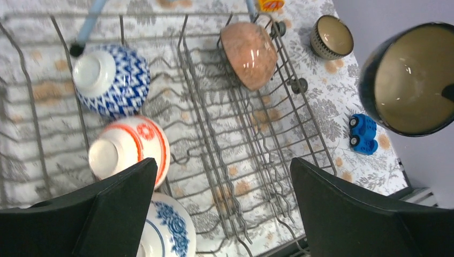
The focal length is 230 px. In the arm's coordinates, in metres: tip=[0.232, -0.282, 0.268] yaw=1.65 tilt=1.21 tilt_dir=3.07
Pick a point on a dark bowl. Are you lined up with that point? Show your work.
Dark bowl: at (406, 87)
Spot straight below the gripper: (167, 186)
Gap right in the picture ≈ 0.242 m
Gap up in the picture ≈ 0.110 m
Picture right, in the arm's axes = (cos(yaw), sin(yaw)) = (cos(1.65), sin(1.65)) = (-0.079, 0.997)
Picture up, in the arm's axes = (-sin(yaw), cos(yaw)) = (-0.997, -0.079)
Move = gap right * picture right + gap up * picture up = 0.242 * (-0.079, 0.997) + 0.110 * (-0.997, -0.079) = (-0.129, 0.233) m
Goal = tip + move = (0.232, -0.282) + (-0.129, 0.233) = (0.103, -0.049) m
Distance to move = sqrt((-0.129)^2 + 0.233^2) = 0.266 m
Lined up (within 0.02 m)? 0.266 >= 0.02, so no
